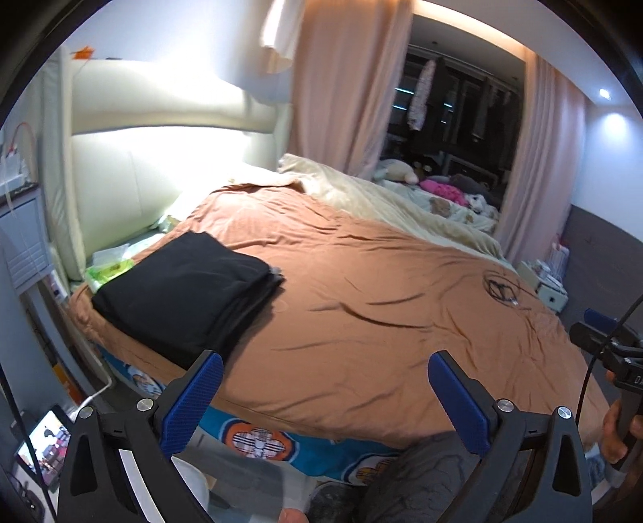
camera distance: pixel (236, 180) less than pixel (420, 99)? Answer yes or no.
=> yes
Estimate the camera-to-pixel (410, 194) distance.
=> 169.1 cm
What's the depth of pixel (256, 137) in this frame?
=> 127.8 cm
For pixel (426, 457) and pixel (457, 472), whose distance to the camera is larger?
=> pixel (426, 457)
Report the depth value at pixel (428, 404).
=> 36.3 cm
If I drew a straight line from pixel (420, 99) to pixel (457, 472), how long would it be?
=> 218.7 cm
